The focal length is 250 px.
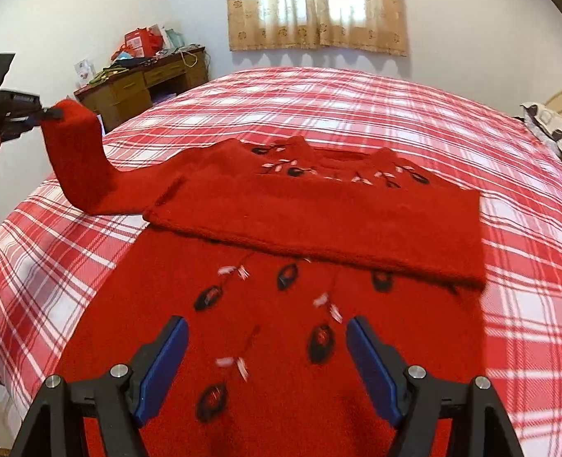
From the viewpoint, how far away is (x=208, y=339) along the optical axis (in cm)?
16.8

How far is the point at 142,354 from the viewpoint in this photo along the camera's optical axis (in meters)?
0.072

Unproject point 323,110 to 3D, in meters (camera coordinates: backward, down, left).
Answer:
(-0.533, -0.272, -0.099)

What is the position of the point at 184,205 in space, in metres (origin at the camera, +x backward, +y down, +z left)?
(-0.283, -0.029, 0.113)

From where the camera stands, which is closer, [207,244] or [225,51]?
[207,244]

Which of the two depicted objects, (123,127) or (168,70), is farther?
(168,70)

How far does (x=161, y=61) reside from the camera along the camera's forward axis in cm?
156.0

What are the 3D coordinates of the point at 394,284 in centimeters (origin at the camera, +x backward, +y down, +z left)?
(-19.2, 4.4, -9.5)

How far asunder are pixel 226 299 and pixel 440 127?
0.582 metres

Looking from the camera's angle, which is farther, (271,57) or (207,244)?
(271,57)

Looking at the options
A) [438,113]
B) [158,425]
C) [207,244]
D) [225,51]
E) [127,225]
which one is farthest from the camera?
[225,51]

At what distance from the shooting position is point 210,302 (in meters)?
0.192

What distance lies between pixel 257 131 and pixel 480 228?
394 millimetres

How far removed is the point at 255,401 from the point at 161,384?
90 millimetres

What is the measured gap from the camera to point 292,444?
4.36 inches

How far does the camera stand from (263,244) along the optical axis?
23.1 centimetres

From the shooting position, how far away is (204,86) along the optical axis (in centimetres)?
95.6

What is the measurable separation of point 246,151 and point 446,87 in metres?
2.008

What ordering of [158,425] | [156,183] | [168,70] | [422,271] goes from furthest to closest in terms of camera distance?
[168,70], [156,183], [422,271], [158,425]

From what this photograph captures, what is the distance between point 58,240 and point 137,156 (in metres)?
0.243

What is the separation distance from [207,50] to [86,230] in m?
2.455

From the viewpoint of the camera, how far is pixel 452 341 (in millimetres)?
146

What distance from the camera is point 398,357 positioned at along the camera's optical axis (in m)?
0.076
